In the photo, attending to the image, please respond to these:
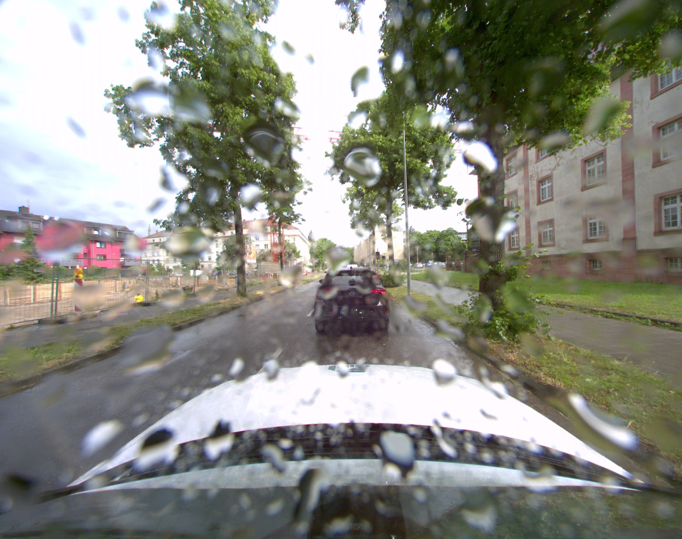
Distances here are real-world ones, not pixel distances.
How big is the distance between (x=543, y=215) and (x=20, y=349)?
26.7m

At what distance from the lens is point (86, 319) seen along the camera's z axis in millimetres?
8163

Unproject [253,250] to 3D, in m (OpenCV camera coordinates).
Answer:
(-11.22, -2.10, 30.91)

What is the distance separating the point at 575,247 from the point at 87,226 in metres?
81.4

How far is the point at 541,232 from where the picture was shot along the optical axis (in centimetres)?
1998

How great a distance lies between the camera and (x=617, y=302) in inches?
271

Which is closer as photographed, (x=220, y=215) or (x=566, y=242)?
(x=220, y=215)

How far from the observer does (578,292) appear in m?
9.29

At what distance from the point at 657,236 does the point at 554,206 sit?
6.79 m

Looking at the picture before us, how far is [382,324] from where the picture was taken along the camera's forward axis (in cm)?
559

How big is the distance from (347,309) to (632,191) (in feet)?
58.4

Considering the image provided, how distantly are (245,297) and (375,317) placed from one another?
9.30 metres

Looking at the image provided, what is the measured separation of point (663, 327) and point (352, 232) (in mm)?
30848

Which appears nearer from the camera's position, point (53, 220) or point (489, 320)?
point (489, 320)

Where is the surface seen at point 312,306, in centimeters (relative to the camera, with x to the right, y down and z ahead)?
(-72, 83, 555)

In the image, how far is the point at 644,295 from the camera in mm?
7824

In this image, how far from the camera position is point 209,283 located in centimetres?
6204

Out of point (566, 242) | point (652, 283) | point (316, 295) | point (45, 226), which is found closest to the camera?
point (316, 295)

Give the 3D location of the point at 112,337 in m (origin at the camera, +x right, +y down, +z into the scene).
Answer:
(-5.30, 1.55, 5.80)

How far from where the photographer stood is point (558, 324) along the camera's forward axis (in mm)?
5548

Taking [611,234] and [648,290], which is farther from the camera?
[611,234]

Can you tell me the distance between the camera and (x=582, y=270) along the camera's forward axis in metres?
16.5

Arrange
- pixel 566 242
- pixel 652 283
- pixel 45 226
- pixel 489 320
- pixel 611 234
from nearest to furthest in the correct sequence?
pixel 489 320
pixel 652 283
pixel 611 234
pixel 566 242
pixel 45 226
